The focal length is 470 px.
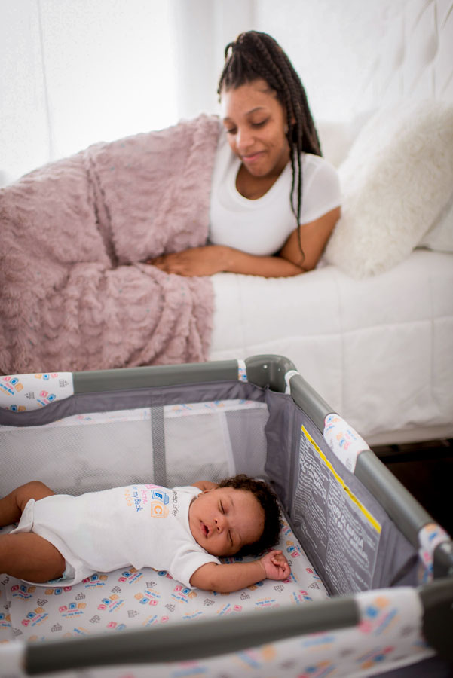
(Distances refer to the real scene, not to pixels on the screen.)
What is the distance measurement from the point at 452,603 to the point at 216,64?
6.97 ft

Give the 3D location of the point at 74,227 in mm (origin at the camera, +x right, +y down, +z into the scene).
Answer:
(-359, -262, 1117)

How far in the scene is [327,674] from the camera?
43 centimetres

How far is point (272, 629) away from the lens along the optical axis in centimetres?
39

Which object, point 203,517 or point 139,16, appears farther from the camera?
point 139,16

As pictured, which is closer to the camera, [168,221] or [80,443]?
[80,443]

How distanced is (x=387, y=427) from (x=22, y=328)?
0.89 metres

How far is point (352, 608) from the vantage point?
1.32 feet

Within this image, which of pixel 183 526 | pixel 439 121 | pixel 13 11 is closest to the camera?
pixel 183 526

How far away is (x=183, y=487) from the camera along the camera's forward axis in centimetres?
89

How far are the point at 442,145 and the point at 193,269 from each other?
67 centimetres

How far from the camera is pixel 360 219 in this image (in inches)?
46.9

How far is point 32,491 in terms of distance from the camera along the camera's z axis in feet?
2.74

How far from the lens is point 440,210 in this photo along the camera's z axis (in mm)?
1184

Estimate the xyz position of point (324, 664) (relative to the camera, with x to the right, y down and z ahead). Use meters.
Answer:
(0.09, 0.29, 0.41)

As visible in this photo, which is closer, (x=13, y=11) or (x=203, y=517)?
(x=203, y=517)

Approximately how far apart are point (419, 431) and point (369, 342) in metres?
0.30

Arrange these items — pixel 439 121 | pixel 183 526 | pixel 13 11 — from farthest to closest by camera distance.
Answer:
pixel 13 11 → pixel 439 121 → pixel 183 526

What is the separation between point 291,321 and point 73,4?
4.26 feet

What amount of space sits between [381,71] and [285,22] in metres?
0.67

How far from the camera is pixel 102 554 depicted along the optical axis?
0.75 meters

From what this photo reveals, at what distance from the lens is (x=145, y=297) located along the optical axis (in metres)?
1.06

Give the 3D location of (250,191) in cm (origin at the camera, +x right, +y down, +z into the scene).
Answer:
(6, -40, 127)
